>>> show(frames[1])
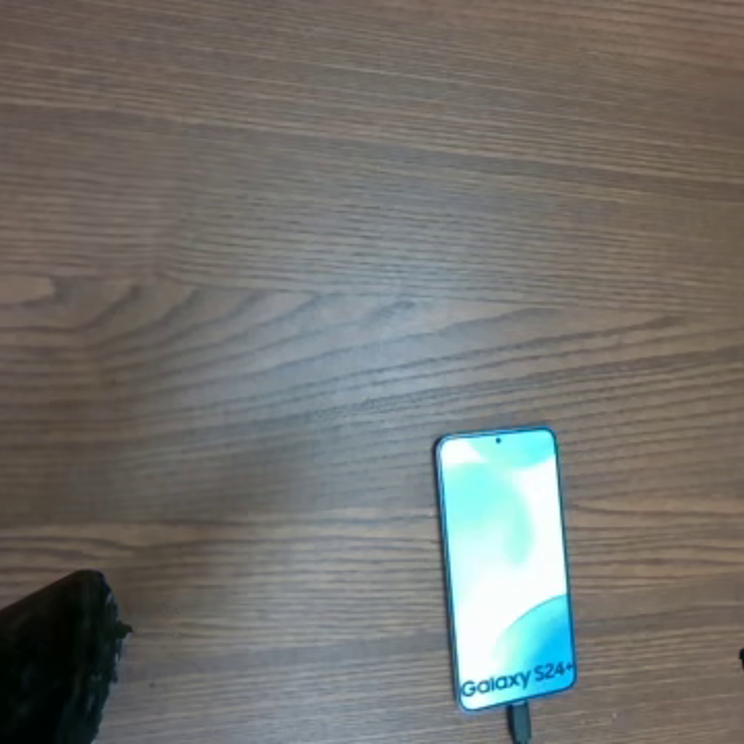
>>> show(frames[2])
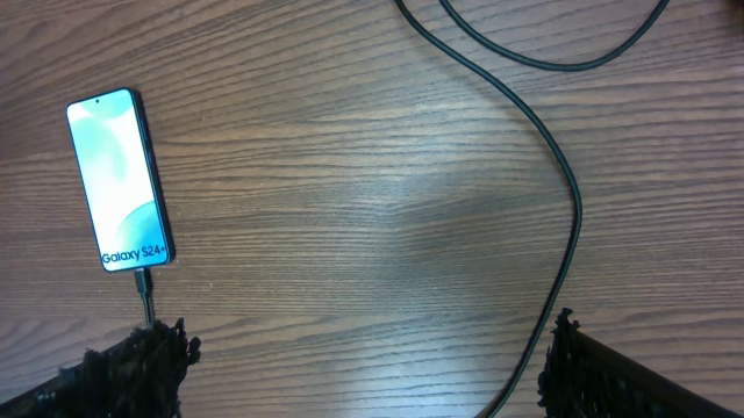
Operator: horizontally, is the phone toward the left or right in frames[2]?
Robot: Left.
